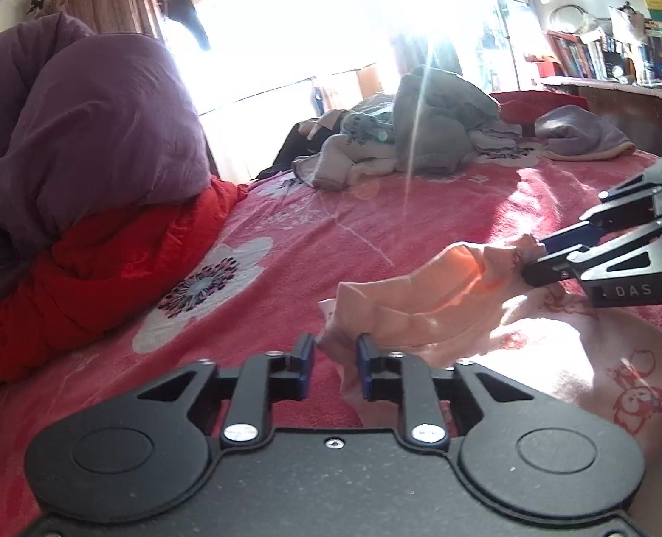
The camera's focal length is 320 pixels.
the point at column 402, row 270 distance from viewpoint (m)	0.270
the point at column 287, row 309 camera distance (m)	0.276
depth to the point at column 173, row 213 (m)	0.459
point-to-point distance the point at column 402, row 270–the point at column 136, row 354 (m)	0.280
